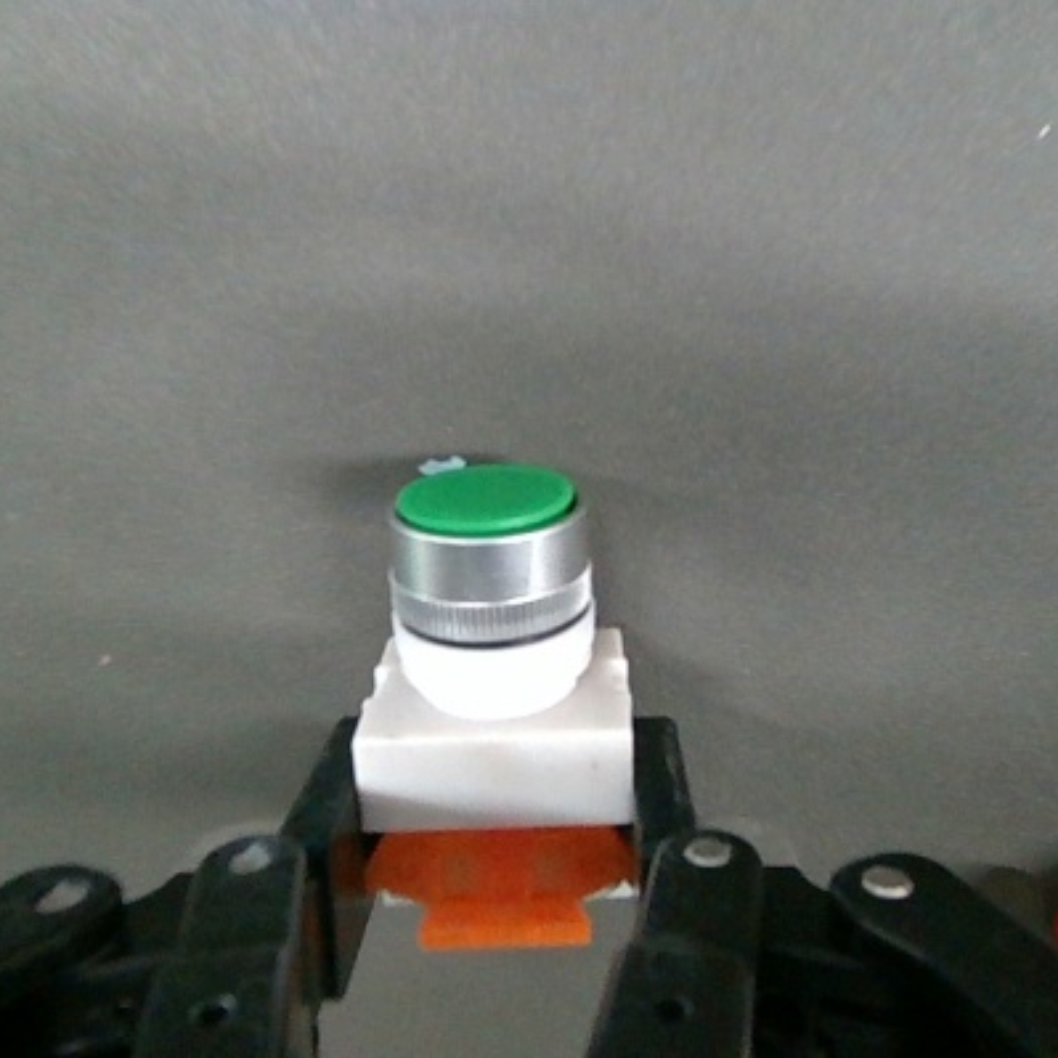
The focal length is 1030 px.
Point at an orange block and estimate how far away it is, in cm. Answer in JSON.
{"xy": [497, 886], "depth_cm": 13.8}
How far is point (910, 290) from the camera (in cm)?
15.3
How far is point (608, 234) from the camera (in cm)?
14.9
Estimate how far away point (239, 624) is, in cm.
16.5
